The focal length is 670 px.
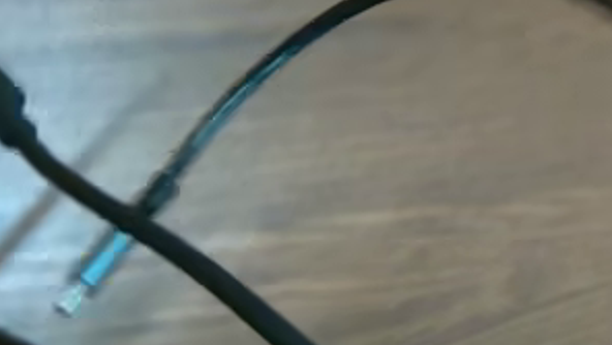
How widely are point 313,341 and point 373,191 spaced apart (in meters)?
0.093

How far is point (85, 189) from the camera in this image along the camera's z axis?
1.011 feet

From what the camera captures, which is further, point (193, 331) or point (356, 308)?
point (356, 308)

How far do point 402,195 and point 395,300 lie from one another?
0.062 metres

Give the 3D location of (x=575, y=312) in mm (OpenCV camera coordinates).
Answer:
(198, 102, 467)

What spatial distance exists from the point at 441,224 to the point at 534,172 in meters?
0.096

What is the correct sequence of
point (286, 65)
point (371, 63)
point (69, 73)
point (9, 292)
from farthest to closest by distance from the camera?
point (371, 63)
point (286, 65)
point (69, 73)
point (9, 292)

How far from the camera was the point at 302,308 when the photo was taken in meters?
0.355

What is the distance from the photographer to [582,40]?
503mm

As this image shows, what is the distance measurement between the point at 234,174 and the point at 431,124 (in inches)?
5.35

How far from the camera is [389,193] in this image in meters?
0.393

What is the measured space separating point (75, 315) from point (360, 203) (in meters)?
0.161

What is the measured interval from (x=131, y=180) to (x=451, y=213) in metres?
0.198

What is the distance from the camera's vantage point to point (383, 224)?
388 millimetres

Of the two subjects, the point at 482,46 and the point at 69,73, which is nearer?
the point at 69,73

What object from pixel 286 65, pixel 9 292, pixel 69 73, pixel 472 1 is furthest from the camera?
pixel 472 1

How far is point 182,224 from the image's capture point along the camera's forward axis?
32.8 cm

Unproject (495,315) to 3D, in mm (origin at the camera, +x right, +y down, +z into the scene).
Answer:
(124, 94, 425)

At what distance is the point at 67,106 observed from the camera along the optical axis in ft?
1.013

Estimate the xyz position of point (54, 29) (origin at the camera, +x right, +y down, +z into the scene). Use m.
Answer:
(-0.108, -0.061, 0.311)

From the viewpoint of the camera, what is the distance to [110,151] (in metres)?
0.316

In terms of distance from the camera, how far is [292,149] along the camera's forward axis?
364 millimetres
